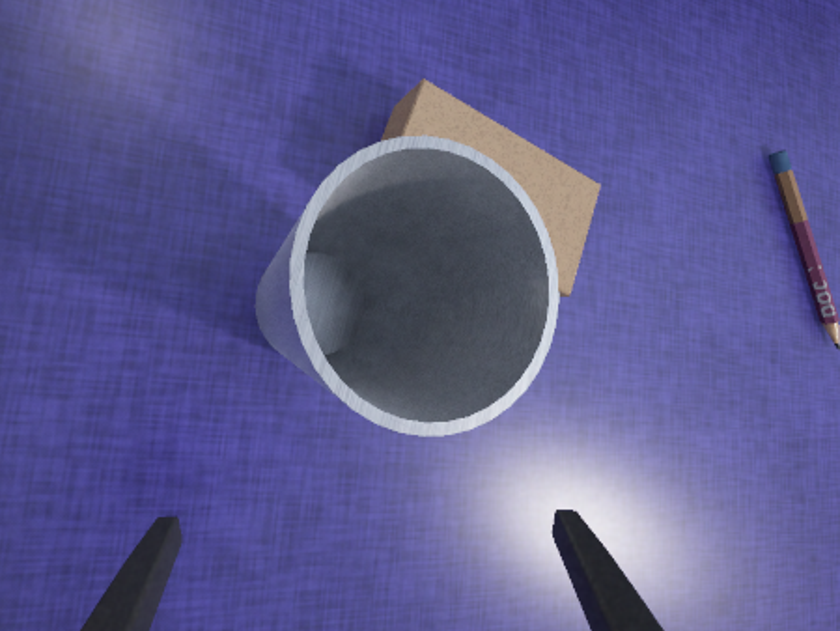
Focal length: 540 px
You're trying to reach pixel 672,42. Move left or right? right
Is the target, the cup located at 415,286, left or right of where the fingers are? right
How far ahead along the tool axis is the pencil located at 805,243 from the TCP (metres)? approx. 0.225 m
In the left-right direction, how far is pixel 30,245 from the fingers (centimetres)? left: 11.9 cm
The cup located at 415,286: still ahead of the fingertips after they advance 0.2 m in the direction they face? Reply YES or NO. NO
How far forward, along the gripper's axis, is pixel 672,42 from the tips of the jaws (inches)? approx. 10.1 in
